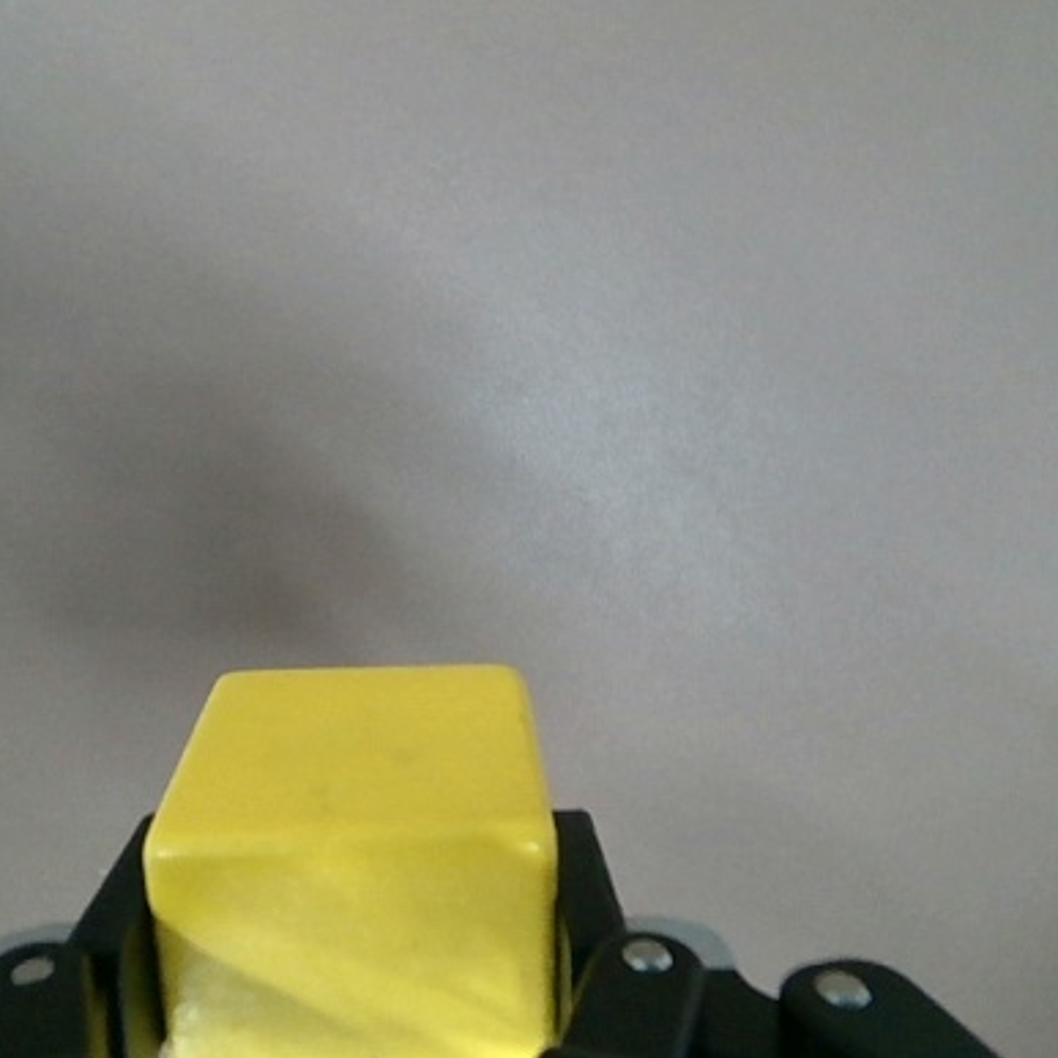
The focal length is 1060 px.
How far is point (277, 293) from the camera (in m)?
0.283
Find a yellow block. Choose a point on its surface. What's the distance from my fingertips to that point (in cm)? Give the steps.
Where the fingertips would meet: pixel (366, 862), depth ≈ 16.4 cm
Yellow block: pixel (354, 840), depth ≈ 12.7 cm
Forward = object depth − fingertip depth = 12.7 − 16.4 = -3.7 cm
Right of the fingertips ≈ 0.1 cm
Down from the fingertips ≈ -1.6 cm
Total distance = √(forward² + right² + down²) = √((-3.7)² + 0.1² + (-1.6)²) = 4.0 cm
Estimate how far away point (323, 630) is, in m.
0.295
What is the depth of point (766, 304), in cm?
28.7
